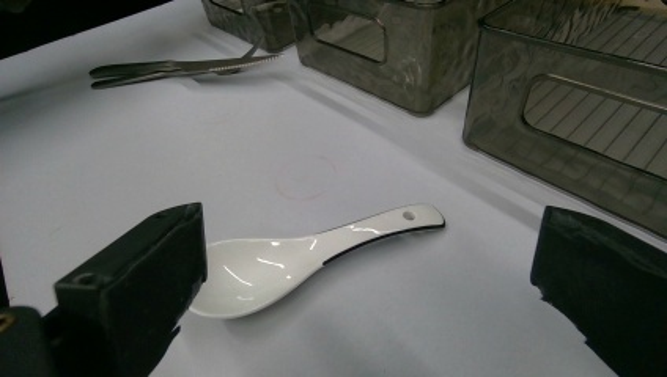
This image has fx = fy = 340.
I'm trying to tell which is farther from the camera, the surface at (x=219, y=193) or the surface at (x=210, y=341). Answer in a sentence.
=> Out of the surface at (x=219, y=193) and the surface at (x=210, y=341), the one further from the camera is the surface at (x=219, y=193).
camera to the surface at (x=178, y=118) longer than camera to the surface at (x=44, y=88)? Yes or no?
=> no
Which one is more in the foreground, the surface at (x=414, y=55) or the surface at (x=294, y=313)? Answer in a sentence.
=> Looking at the surface at (x=414, y=55) and the surface at (x=294, y=313), what sits nearer the lens is the surface at (x=294, y=313).
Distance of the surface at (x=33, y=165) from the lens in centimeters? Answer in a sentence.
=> From the viewpoint of this photo, the surface at (x=33, y=165) is 27.2 cm away.
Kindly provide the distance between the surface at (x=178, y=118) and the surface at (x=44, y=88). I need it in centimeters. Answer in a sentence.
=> A straight line from the surface at (x=178, y=118) to the surface at (x=44, y=88) would be 20.3 cm long.
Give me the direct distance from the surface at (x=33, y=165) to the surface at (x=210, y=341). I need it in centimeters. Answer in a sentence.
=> As the crow flies, the surface at (x=33, y=165) to the surface at (x=210, y=341) is 23.6 cm.
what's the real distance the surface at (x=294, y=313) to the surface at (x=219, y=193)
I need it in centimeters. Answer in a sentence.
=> distance from the surface at (x=294, y=313) to the surface at (x=219, y=193) is roughly 9.9 cm
